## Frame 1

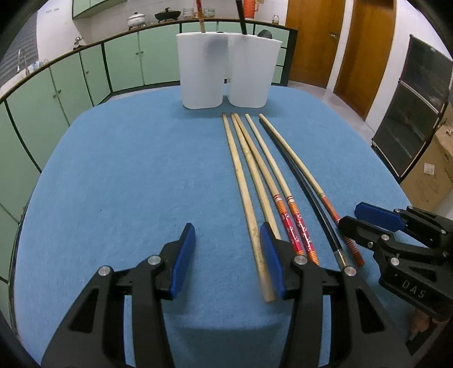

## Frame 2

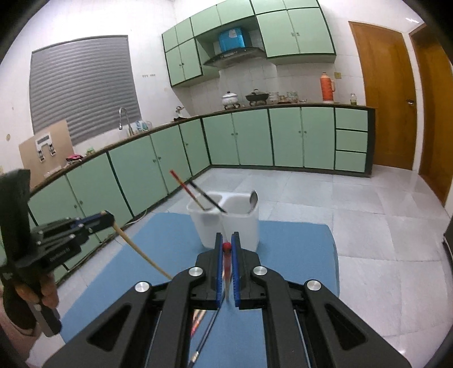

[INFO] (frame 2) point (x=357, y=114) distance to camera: 122.4 cm
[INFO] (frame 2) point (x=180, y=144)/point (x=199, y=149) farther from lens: point (x=199, y=149)
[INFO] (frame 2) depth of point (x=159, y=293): 6.7 cm
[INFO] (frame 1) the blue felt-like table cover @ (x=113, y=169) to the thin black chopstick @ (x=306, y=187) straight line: 20.2 cm
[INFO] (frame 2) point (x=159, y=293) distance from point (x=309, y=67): 248.3 cm
